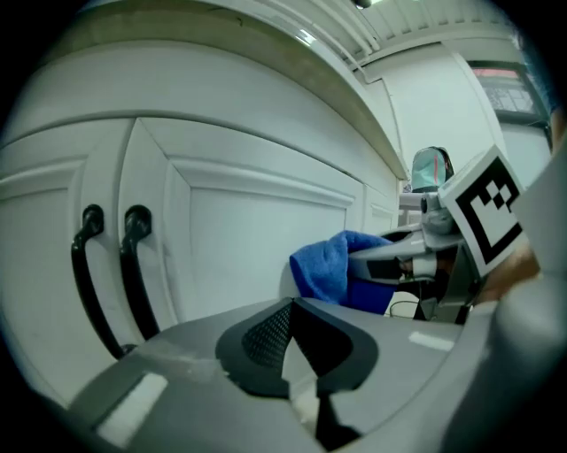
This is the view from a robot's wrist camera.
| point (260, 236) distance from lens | 11 centimetres. |
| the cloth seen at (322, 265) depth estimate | 12 centimetres. |
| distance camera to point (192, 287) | 8 centimetres. |
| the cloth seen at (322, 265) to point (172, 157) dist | 15 centimetres. |
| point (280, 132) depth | 11 centimetres. |
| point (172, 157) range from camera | 6 centimetres. |
